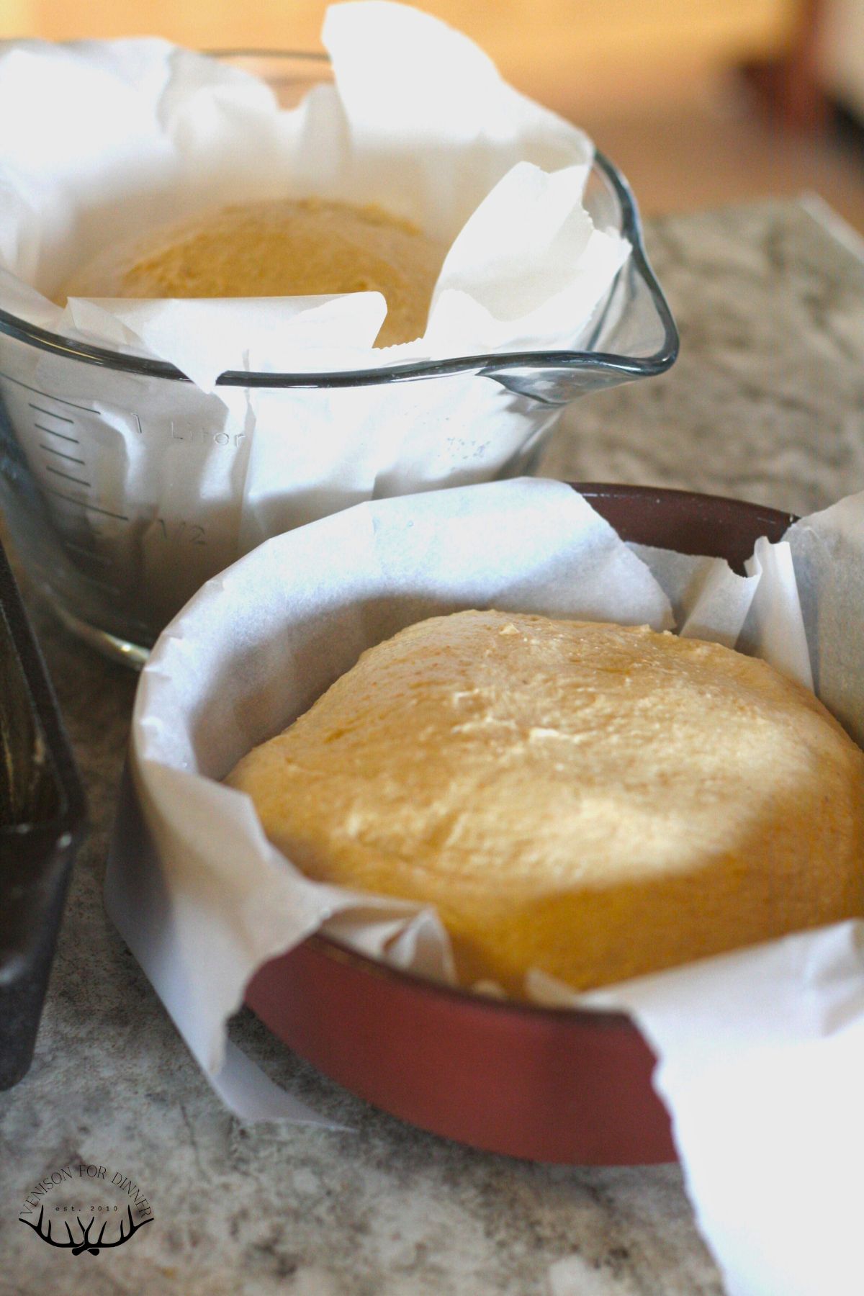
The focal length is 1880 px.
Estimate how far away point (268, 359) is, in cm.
62.3
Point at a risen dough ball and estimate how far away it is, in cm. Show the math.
Position in the image: (277, 258)
Opposite edges: (78, 271), (441, 261)
Size in pixels = √((441 - 78)² + (271 - 261)²) = 363 px
Actual size ≈ 14.0 cm
Distance from the camera = focal length × actual size / size in pixels = 1880 × 14.0 / 363 = 72.5 cm
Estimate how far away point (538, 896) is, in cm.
54.3
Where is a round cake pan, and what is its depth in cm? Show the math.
Position in the image: (489, 1037)
Opposite edges: (433, 1130), (708, 498)
Size in pixels = √((708 - 433)² + (1130 - 498)²) = 689 px
Actual size ≈ 19.0 cm
Distance from the camera = focal length × actual size / size in pixels = 1880 × 19.0 / 689 = 51.8 cm
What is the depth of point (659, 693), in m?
0.611
